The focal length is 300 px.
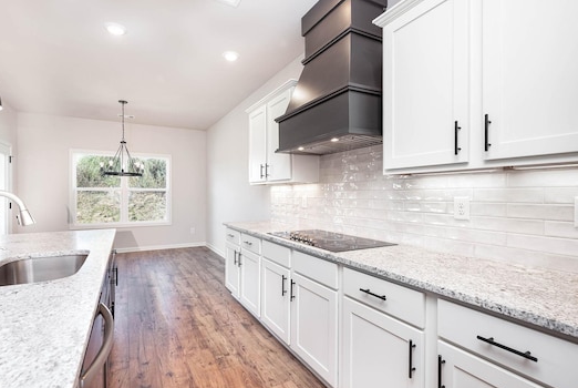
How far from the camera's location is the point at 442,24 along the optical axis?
156 centimetres

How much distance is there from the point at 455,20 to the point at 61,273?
8.24 ft

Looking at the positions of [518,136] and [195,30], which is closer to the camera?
[518,136]

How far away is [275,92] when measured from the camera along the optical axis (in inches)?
120

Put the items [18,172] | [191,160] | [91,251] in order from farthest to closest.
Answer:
[191,160], [18,172], [91,251]

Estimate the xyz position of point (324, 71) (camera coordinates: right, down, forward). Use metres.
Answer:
(0.25, -0.86, 2.23)

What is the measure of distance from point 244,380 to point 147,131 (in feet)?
18.9

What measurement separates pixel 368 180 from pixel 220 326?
6.13ft

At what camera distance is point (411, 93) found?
5.58 ft

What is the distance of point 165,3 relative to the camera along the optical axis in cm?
244

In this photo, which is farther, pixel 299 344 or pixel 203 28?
pixel 203 28

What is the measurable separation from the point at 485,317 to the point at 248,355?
1774mm

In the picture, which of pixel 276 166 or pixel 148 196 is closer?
pixel 276 166

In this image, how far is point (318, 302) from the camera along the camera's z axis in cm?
187

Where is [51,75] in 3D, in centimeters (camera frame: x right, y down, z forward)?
(-296, -146, 374)

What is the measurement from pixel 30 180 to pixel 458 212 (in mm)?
6722

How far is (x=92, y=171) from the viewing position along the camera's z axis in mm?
5914

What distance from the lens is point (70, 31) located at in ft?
9.15

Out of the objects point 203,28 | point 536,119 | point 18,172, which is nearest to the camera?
point 536,119

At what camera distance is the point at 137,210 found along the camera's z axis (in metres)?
6.27

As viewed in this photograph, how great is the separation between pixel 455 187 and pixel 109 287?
2124 mm

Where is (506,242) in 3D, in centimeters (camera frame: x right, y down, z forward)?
(108, 24, 154)

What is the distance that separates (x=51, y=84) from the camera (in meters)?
4.03
